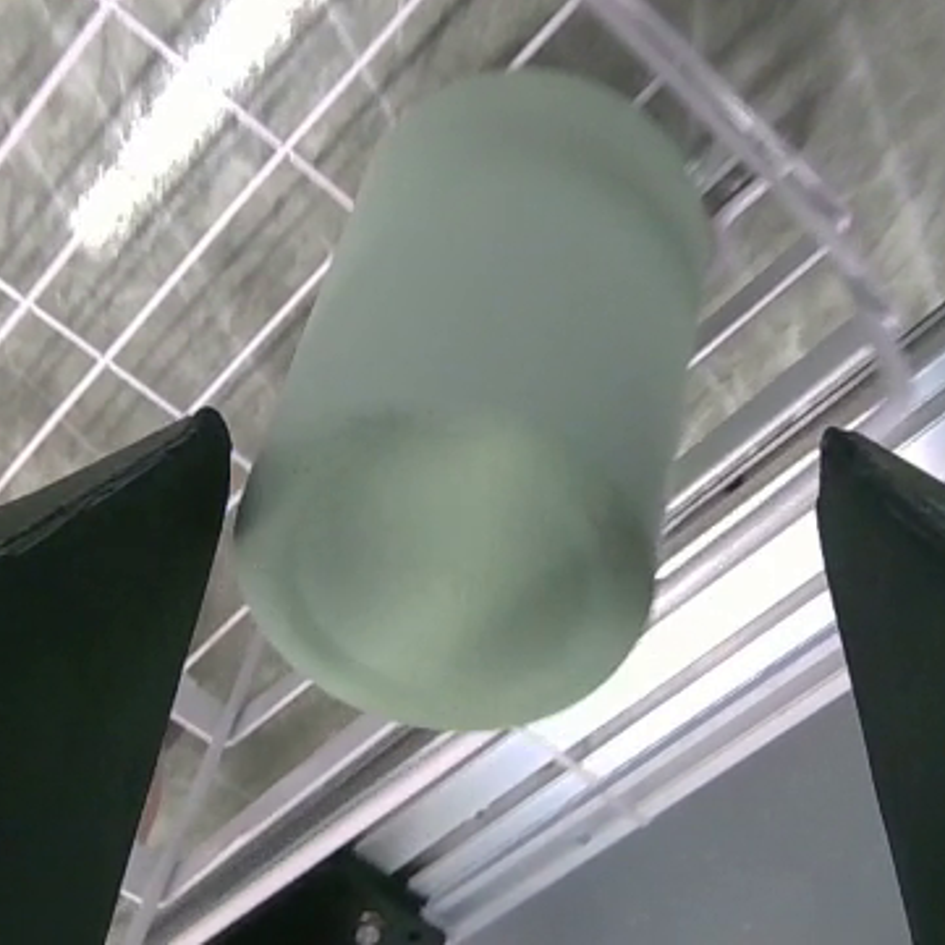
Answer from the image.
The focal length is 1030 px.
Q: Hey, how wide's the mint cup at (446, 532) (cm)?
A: 6.1 cm.
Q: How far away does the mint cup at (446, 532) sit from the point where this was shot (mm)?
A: 139 mm.
